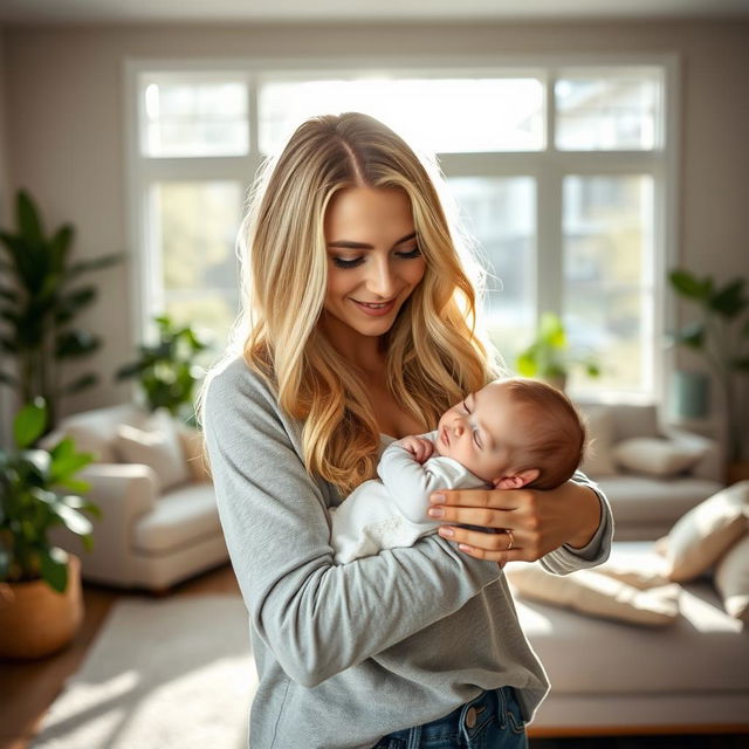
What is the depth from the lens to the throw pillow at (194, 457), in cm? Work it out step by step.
Opposite edges: (188, 426), (201, 482)
True size parallel to the image plane: about 36.6 cm
Size in the image = sqrt((201 - 188)^2 + (482 - 426)^2) = 57 px
Focal length: about 810 px
Distance = focal length * true size / size in the image = 810 * 36.6 / 57 = 520.1 cm
